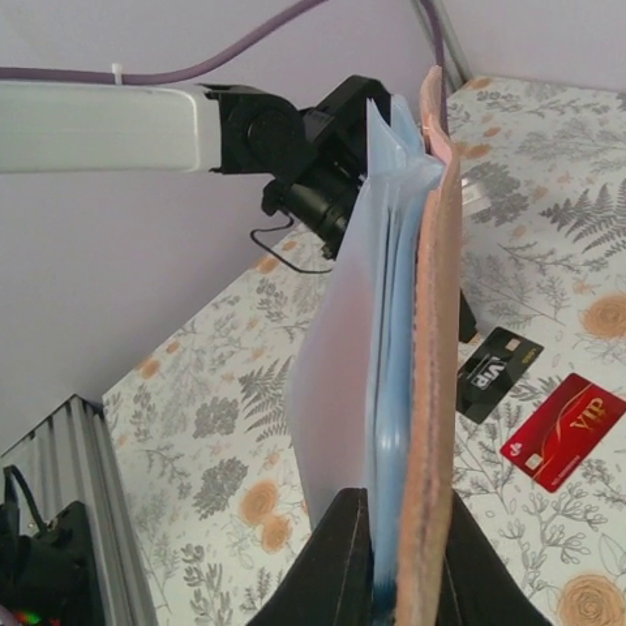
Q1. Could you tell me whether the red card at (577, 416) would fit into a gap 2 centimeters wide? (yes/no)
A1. No

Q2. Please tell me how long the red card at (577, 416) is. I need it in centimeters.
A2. 8.3

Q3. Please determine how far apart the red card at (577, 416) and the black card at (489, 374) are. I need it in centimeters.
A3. 8.5

